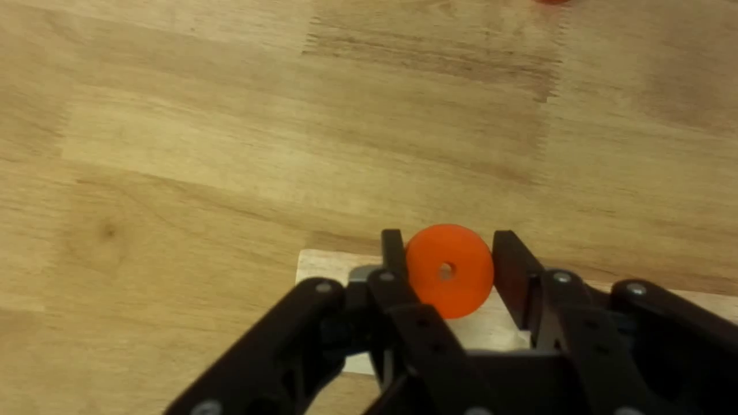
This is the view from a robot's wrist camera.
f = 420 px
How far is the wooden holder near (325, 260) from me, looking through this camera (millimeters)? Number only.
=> 198
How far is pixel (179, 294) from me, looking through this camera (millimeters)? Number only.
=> 206
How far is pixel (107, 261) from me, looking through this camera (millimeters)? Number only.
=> 208
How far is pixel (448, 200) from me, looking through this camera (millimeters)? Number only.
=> 214
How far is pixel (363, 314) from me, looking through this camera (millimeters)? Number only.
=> 118
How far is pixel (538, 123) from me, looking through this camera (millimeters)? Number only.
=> 220
